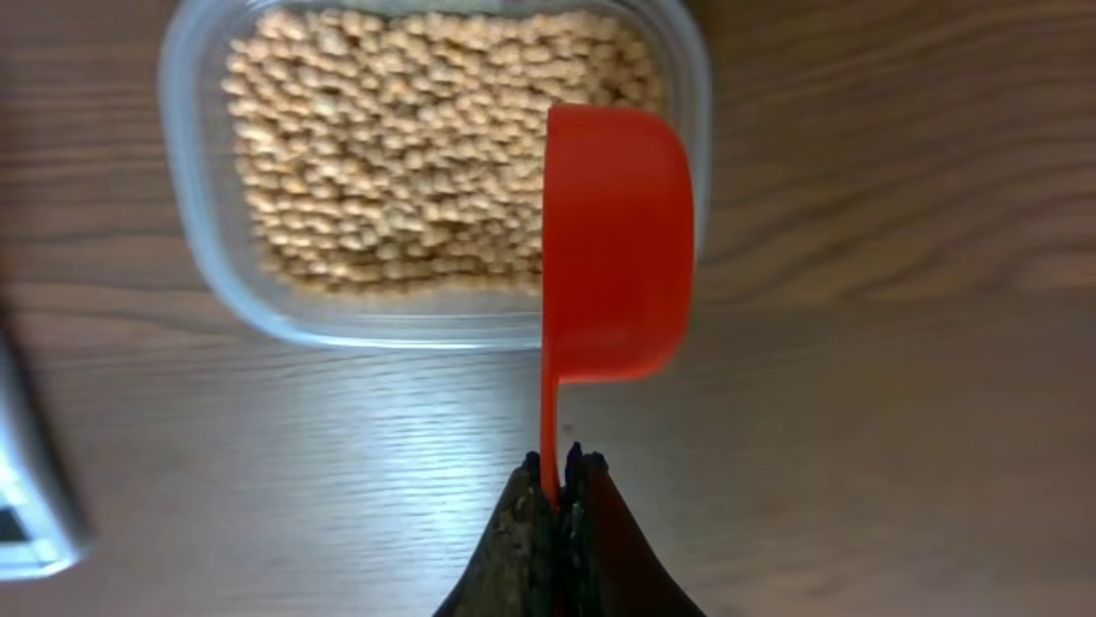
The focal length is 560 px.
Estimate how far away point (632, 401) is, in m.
0.273
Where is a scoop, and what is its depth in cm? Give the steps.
Location: (619, 185)
Edge pixels: (544, 305), (688, 307)
Span in the image = sqrt((688 - 544)^2 + (307 - 305)^2) = 144 px
Physical span: about 2.5 cm
Distance = focal length * physical span / span in the image = 560 * 2.5 / 144 = 9.7 cm
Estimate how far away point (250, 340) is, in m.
0.255
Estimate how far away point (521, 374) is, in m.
0.266
